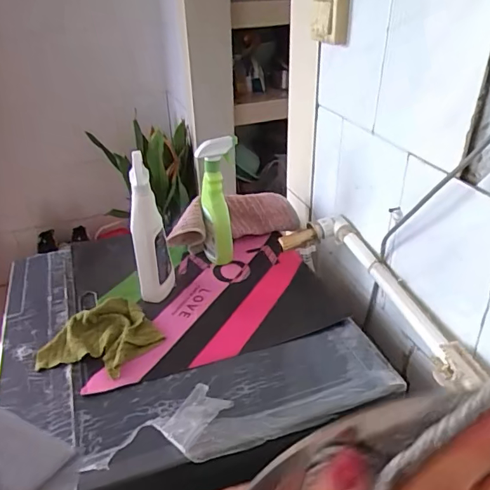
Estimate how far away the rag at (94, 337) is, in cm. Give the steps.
Endpoints: (37, 371), (125, 299)
Actual span ≈ 18.0 cm
Apparent span = √((125 − 37)² + (371 − 299)²) = 114 px
Focal length ≈ 470 px
Depth = focal length × actual span / apparent span = 470 × 18.0 / 114 = 74.2 cm
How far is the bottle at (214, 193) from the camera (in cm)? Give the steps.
Endpoints: (218, 137), (214, 264)
Actual span ≈ 24.1 cm
Apparent span = √((218 − 214)² + (264 − 137)²) = 127 px
Depth = focal length × actual span / apparent span = 470 × 24.1 / 127 = 89.2 cm
